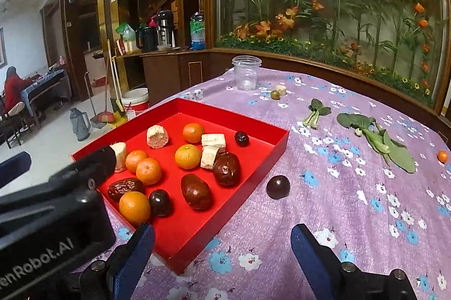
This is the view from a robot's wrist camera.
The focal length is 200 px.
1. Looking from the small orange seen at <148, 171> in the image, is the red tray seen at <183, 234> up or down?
Down
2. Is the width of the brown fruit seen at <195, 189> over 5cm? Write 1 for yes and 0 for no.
0
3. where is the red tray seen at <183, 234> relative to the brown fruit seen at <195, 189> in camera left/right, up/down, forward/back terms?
Left: 1.2cm / down: 4.5cm / back: 0.9cm
